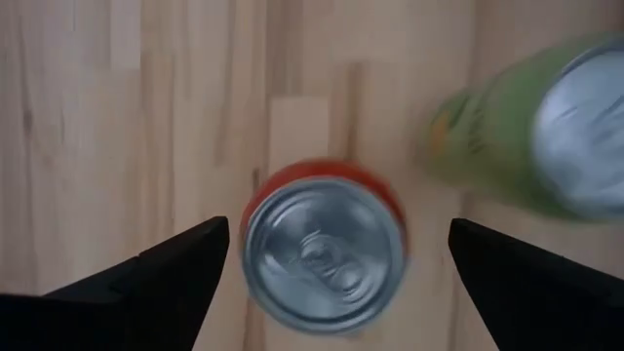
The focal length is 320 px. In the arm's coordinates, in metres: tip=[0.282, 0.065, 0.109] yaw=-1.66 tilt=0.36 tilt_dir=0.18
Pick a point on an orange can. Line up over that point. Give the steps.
Orange can: pixel (324, 250)
Where the gripper would land: (343, 233)
Offset right in the picture ≈ -0.007 m
Offset up in the picture ≈ -0.005 m
Picture right, in the arm's axes = (cos(yaw), sin(yaw)) = (cos(-1.66), sin(-1.66)) = (-0.089, -0.996)
Picture up, in the arm's axes = (-sin(yaw), cos(yaw)) = (0.996, -0.089)
Move = offset right × picture right + offset up × picture up = -0.007 × (-0.089, -0.996) + (-0.005) × (0.996, -0.089) = (-0.004, 0.007) m
New position = tip + move = (0.282, 0.065) + (-0.004, 0.007) = (0.278, 0.072) m
Length of the move = √((-0.004)² + 0.007²) = 0.008 m
Already lined up (within 0.02 m)? 0.008 < 0.02, so yes
